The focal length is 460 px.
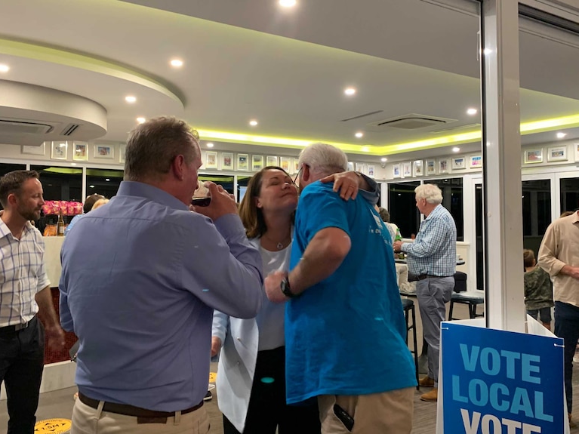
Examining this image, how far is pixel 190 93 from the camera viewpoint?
513 cm

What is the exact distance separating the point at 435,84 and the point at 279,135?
3.42 meters

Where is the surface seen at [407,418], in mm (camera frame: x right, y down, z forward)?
(316, 541, 1232)

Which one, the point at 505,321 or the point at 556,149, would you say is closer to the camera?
the point at 505,321

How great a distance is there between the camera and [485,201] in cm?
161

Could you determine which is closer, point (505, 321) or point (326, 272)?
point (326, 272)

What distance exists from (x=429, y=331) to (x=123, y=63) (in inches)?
138

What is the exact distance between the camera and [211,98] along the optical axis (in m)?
5.33

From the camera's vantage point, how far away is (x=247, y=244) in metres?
1.19

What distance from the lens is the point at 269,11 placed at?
8.17 ft

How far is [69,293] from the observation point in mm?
1127

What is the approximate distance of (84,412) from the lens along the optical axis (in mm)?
1081

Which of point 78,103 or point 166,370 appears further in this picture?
point 78,103

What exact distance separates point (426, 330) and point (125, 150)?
3206 mm

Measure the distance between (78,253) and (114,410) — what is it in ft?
1.20

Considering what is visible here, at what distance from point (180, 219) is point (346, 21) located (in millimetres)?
1909

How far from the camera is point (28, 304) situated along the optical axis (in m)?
2.39

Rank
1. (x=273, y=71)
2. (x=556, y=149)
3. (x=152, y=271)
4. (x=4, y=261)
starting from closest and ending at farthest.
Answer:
(x=152, y=271)
(x=4, y=261)
(x=273, y=71)
(x=556, y=149)

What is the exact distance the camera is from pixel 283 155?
28.8ft

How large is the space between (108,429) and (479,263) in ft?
26.8

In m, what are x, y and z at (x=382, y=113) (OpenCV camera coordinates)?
(1.22, -1.35, 6.01)

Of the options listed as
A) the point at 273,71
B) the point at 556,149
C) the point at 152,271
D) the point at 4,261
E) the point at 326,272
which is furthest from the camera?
the point at 556,149

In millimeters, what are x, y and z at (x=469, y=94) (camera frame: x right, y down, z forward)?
(2025, -1378, 5158)
